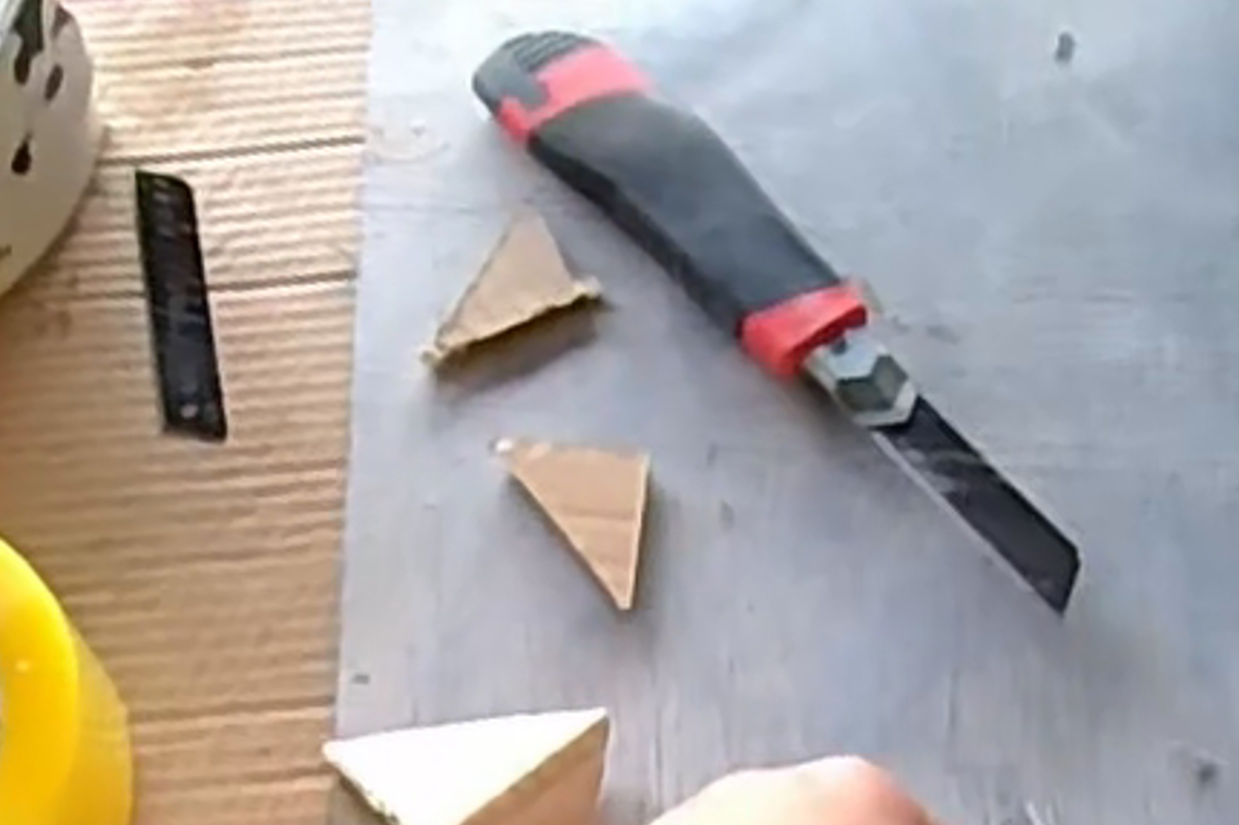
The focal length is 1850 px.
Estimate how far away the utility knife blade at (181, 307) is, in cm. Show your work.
Edges: (158, 171), (196, 440)
True size across the view: about 7.7 cm
Apparent size = sqrt((196 - 158)^2 + (440 - 171)^2) = 272 px
Distance = focal length * true size / apparent size = 1850 * 7.7 / 272 = 52.4 cm
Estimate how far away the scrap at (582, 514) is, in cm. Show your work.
Edges: (622, 452), (622, 612)
True size across the view: about 4.1 cm
Apparent size = 612 - 452 = 160 px
Distance = focal length * true size / apparent size = 1850 * 4.1 / 160 = 47.4 cm
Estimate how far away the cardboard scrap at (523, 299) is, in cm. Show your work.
Edges: (423, 356), (600, 284)
True size across the view: about 5.3 cm
Apparent size = sqrt((600 - 423)^2 + (356 - 284)^2) = 191 px
Distance = focal length * true size / apparent size = 1850 * 5.3 / 191 = 51.3 cm
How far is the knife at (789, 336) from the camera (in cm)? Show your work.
Edges: (506, 39), (1079, 566)
True size across the view: about 21.0 cm
Apparent size = sqrt((1079 - 506)^2 + (566 - 39)^2) = 778 px
Distance = focal length * true size / apparent size = 1850 * 21.0 / 778 = 49.9 cm
